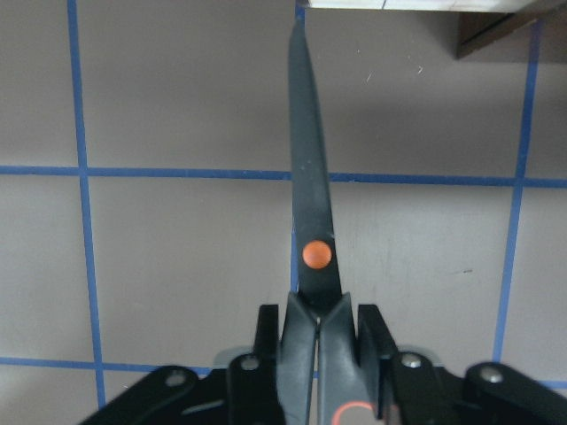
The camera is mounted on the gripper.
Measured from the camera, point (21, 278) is 49.2 cm away.
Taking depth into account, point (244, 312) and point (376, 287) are 15.7 cm apart.
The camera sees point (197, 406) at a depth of 10.4 cm.
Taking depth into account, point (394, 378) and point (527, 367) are 46.7 cm apart.
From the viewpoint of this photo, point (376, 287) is 46.8 cm away.
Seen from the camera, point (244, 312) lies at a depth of 48.3 cm.
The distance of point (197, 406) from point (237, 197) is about 36.5 cm.
